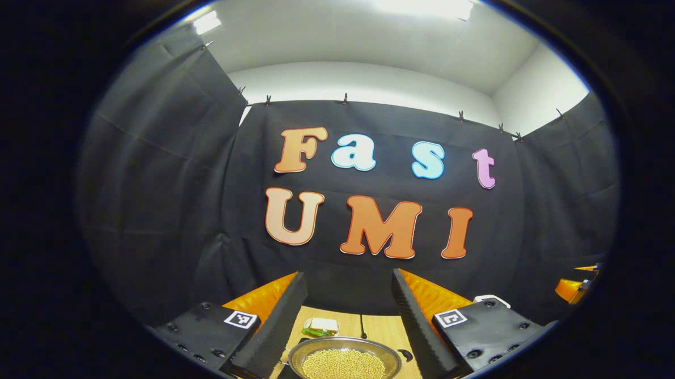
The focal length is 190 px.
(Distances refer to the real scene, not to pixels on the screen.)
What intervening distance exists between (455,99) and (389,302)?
219.6 cm

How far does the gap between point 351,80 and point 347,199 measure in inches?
62.72

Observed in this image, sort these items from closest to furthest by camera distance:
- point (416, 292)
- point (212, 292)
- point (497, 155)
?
point (416, 292)
point (212, 292)
point (497, 155)

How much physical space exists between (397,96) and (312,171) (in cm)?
132.6

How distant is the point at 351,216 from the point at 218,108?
38.25 inches

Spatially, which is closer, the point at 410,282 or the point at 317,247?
the point at 410,282

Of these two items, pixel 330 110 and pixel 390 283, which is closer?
pixel 390 283

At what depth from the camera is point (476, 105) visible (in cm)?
140.2

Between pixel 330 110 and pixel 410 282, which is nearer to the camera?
pixel 410 282

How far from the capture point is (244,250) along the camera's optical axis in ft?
2.895

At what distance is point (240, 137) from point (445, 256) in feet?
4.608

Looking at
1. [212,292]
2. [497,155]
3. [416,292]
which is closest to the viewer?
[416,292]

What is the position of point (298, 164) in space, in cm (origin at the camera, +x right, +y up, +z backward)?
(-21.3, 15.2, -95.3)

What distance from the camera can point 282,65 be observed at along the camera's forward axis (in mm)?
1809

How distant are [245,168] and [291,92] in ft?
4.076

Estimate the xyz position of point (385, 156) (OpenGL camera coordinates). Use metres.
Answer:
(0.247, 0.192, -0.892)

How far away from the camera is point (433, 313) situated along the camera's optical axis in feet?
0.211

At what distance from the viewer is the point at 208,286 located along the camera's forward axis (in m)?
0.639

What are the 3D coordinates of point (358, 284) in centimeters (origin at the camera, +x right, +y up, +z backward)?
(9.7, -51.5, -75.6)

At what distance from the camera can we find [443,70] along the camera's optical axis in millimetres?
1457

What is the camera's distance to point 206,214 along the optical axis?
2.411ft

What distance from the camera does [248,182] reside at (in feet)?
3.155

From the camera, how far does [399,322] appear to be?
575mm
